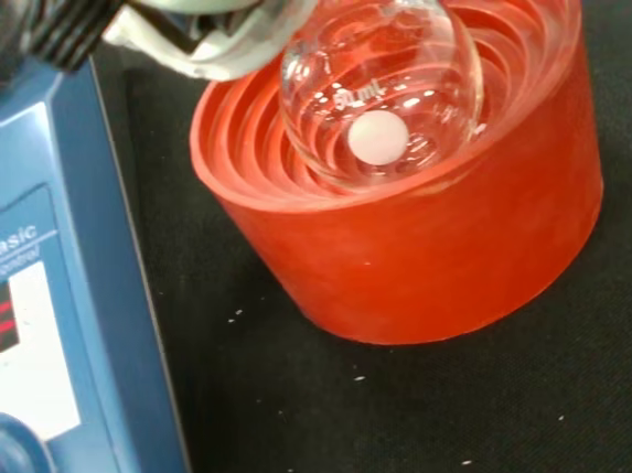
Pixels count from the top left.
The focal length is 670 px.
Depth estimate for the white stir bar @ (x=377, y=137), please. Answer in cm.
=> 14.6 cm
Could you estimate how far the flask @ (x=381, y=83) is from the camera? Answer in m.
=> 0.147 m
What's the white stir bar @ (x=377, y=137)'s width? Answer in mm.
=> 13 mm
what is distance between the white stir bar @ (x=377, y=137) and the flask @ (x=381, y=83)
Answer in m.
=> 0.012 m
